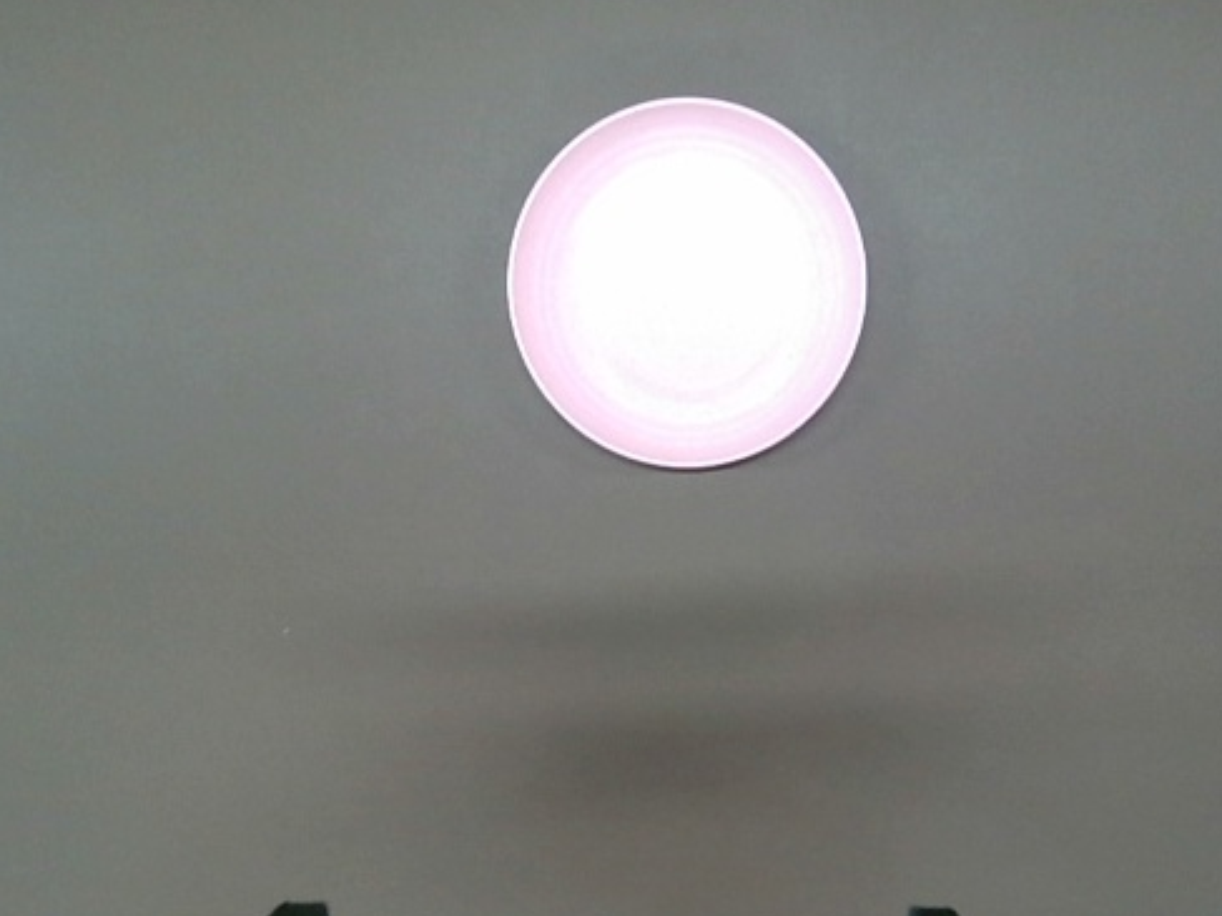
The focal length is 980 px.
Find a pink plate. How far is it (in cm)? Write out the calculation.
Location: (688, 249)
Endpoints: (559, 155), (815, 411)
Apparent size = sqrt((815 - 559)^2 + (411 - 155)^2) = 362 px
Real size ≈ 20.0 cm
Depth = focal length * real size / apparent size = 980 * 20.0 / 362 = 54.1 cm
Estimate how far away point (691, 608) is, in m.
0.590
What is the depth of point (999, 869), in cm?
61.0
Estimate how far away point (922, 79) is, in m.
0.533
